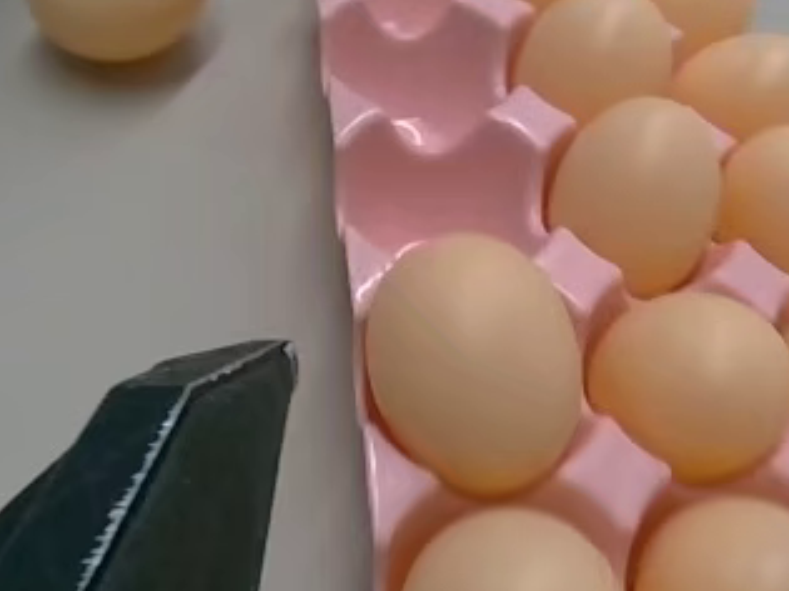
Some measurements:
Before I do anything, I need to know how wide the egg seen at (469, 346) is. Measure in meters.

Around 0.04 m.

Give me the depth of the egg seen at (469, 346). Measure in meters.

Around 0.17 m.

